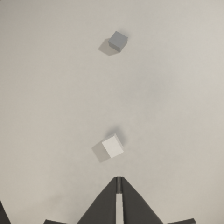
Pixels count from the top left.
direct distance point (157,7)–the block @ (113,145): 32.7 centimetres
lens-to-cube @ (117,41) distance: 26.2 centimetres
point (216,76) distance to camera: 27.8 centimetres
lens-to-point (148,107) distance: 29.3 centimetres
